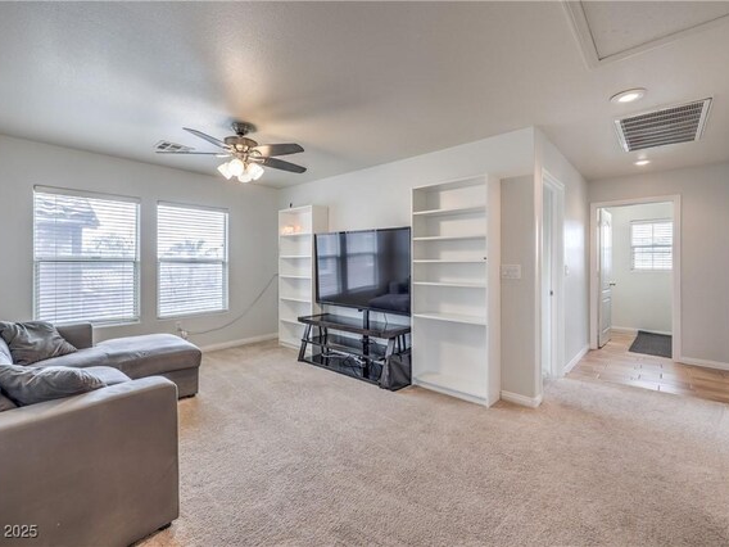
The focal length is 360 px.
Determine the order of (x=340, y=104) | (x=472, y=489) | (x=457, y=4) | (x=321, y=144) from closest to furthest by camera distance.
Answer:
1. (x=457, y=4)
2. (x=472, y=489)
3. (x=340, y=104)
4. (x=321, y=144)

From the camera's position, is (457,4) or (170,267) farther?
(170,267)

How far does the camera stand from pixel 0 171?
3.61 meters

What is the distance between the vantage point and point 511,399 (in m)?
3.21

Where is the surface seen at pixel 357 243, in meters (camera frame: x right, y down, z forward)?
(-0.08, -0.36, 4.25)

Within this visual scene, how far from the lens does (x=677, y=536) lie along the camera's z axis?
1.62 m

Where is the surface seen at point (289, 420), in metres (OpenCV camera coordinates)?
(-0.59, 1.16, 2.88)

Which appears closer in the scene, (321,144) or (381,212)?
(321,144)

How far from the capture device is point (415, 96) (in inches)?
102

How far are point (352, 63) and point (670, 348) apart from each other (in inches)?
229

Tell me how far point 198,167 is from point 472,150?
3377 millimetres

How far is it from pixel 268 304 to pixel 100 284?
7.30ft

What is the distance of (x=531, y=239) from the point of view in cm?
310

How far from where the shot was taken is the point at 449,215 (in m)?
3.60

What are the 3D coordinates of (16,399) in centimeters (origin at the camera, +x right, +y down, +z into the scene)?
(-149, 54, 160)

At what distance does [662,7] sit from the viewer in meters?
1.62

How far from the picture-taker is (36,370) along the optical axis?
1715 millimetres

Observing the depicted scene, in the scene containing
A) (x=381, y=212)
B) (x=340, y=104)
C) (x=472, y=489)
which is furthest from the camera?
(x=381, y=212)

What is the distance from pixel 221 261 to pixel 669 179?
19.9 feet

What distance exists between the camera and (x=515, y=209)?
3.19 m

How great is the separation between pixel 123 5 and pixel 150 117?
1473 millimetres

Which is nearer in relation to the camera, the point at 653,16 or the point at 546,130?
the point at 653,16

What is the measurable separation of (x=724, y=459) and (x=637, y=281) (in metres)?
4.85
